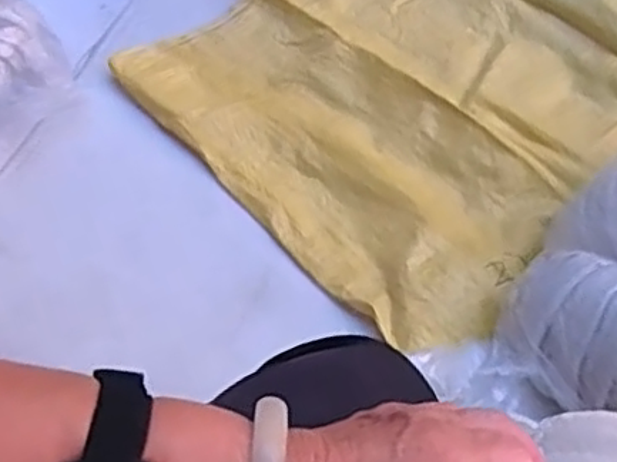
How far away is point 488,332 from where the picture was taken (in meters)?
0.896

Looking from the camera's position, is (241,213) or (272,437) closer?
(272,437)

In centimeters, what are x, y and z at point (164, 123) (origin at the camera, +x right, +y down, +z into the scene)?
(-19.7, -14.8, 108.4)

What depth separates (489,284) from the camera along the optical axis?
0.915m

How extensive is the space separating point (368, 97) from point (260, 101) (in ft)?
0.495

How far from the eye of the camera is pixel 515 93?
1082 millimetres

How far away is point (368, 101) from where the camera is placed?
1.101 metres

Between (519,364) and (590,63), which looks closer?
(519,364)

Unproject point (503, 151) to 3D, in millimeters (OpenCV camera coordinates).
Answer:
(249, -102, 1029)

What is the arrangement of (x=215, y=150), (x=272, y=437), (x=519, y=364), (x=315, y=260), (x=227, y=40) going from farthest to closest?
(x=227, y=40) → (x=215, y=150) → (x=315, y=260) → (x=519, y=364) → (x=272, y=437)

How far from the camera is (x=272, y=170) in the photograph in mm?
1050

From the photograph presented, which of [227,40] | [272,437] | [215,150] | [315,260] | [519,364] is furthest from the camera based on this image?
[227,40]

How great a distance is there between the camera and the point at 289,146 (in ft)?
3.479

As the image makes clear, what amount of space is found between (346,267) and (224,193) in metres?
0.198

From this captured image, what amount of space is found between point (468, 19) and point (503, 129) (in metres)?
0.227

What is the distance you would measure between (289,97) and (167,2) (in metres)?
0.313

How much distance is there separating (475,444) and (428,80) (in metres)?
0.830

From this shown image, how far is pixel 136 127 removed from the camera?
1085 mm

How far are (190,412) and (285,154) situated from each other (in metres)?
0.757

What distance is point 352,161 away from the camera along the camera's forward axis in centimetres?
103.0

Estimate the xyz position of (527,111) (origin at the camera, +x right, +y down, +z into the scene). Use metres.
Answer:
(0.291, -0.159, 1.065)

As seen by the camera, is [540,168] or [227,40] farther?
[227,40]

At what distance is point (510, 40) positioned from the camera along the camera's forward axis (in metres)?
1.154
